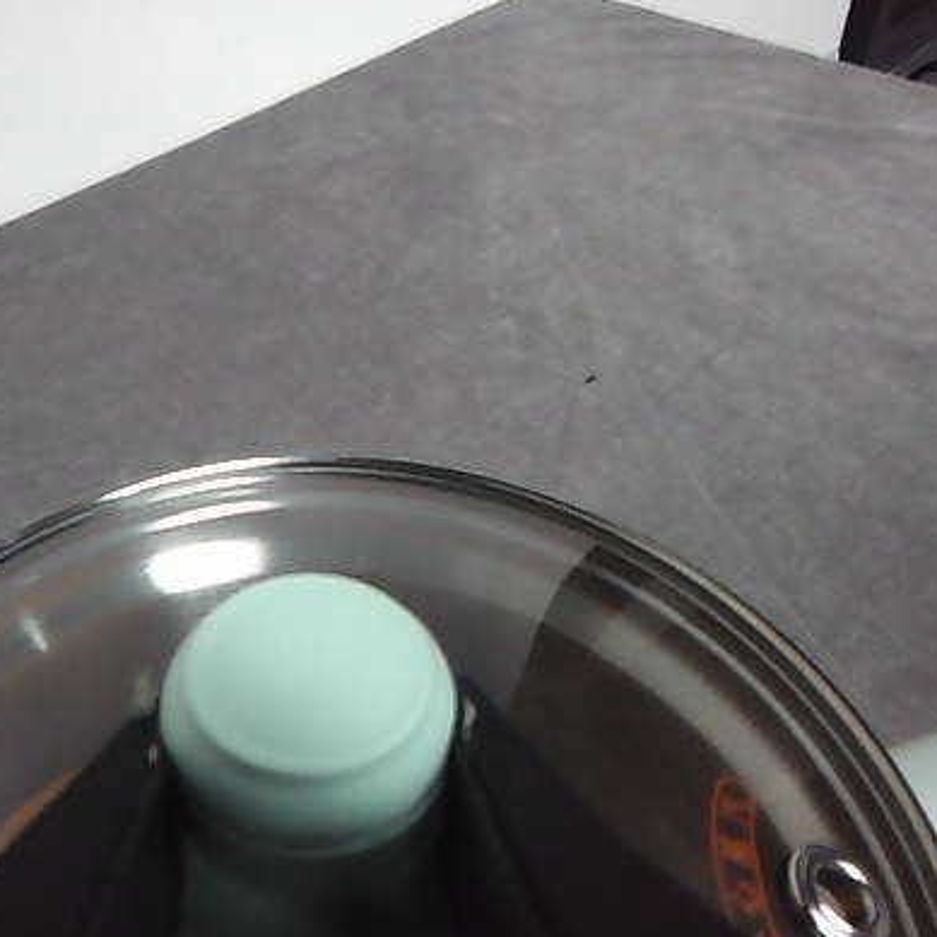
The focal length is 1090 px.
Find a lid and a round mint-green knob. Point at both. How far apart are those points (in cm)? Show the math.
Lid: pixel (675, 711), depth: about 16.6 cm
Round mint-green knob: pixel (307, 699), depth: about 10.7 cm
Gap in the image plane: about 5.8 cm
Depth gap = 16.6 - 10.7 = 5.9 cm
Straight-line distance = sqrt(gap in the image plane^2 + depth gap^2) = sqrt(5.8^2 + 5.9^2) = 8.3 cm
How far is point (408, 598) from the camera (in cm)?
18.7
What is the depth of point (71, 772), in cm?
16.9
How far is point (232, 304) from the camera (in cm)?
49.3
